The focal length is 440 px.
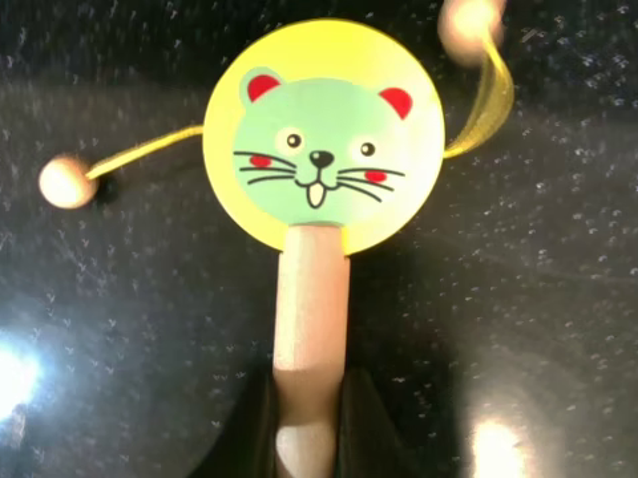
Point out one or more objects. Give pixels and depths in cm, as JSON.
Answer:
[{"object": "pellet drum toy", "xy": [317, 152], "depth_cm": 8.7}]

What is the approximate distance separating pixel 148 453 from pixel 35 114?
88 millimetres

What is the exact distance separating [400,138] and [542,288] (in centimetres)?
4.6

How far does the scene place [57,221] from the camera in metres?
0.10

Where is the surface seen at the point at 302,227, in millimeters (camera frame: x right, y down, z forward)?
(-3, -2, 88)

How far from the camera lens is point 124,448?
4.01 inches

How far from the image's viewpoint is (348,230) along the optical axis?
0.09m

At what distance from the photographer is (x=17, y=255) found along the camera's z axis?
10.6 centimetres

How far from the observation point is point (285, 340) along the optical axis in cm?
8.7

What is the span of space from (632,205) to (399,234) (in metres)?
0.05

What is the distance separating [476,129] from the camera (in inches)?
3.91

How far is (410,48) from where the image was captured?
10.1 cm

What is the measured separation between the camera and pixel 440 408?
97 mm

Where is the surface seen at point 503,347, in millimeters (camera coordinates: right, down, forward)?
(41, 24, 97)
